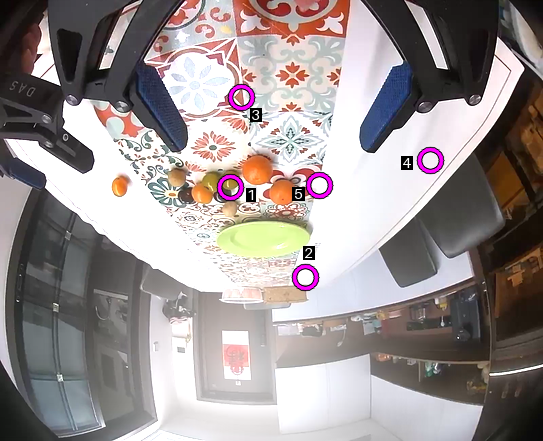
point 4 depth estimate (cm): 28.4
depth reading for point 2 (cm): 100.8
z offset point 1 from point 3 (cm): 9.9
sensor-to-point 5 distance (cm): 34.1
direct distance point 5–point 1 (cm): 14.7
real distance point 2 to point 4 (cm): 84.9
